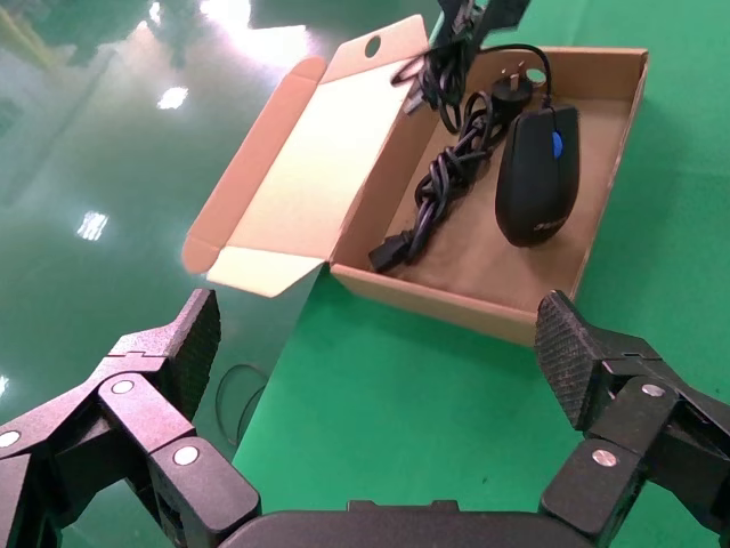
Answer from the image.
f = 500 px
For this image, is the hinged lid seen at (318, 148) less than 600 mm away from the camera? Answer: yes
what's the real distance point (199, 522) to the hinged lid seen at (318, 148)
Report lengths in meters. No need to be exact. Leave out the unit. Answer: 0.45
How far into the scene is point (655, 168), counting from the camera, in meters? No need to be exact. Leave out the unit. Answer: 0.38
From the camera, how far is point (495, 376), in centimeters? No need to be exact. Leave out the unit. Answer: 36
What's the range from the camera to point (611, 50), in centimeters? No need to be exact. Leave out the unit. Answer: 38
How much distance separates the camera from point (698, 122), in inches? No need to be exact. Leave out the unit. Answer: 15
